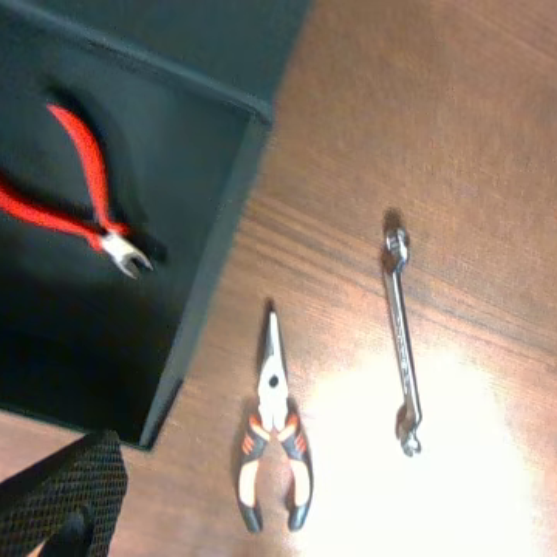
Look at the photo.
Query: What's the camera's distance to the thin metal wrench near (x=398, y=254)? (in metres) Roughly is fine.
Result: 0.32 metres
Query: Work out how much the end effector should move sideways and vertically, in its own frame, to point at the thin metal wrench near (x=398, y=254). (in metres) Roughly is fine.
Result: 0.03 metres right, 0.05 metres down
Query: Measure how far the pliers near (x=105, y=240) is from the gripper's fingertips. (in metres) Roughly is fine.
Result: 0.25 metres
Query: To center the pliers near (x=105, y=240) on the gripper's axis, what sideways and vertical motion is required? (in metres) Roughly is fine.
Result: 0.14 metres left, 0.03 metres down
